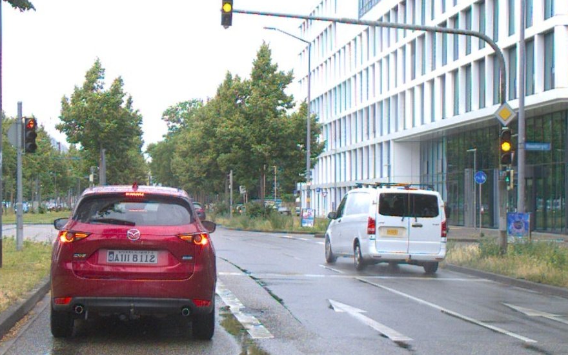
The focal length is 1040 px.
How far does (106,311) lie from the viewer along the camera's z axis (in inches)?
433

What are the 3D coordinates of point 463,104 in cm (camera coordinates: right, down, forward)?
(1147, -447, 6890)

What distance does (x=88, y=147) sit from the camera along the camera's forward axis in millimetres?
70031

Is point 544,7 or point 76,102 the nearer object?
point 544,7

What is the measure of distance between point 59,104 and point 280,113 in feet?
49.6

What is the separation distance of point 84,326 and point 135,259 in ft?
2.86

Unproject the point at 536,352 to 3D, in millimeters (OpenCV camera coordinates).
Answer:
(2656, 1777, 11388)

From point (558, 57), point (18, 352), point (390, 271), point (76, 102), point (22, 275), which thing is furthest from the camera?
point (76, 102)

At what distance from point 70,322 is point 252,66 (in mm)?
60651

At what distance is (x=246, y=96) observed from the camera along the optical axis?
70.4m

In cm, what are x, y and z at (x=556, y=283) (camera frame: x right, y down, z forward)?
(505, 188, 2014)

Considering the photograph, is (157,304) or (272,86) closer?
(157,304)

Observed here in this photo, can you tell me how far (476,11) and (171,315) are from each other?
5764cm

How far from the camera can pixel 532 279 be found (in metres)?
21.1

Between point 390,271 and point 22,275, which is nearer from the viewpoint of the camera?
point 22,275

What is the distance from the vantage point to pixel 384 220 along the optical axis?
23123 millimetres

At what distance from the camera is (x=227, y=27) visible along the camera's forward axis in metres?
25.1

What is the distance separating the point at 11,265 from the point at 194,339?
9.85 metres

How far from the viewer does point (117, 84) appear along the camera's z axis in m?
70.1

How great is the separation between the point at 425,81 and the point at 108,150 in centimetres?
2339

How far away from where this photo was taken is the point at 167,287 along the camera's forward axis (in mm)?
10852

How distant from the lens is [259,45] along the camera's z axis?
232 feet

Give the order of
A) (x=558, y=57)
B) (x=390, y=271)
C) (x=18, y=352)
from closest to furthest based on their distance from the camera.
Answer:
1. (x=18, y=352)
2. (x=390, y=271)
3. (x=558, y=57)
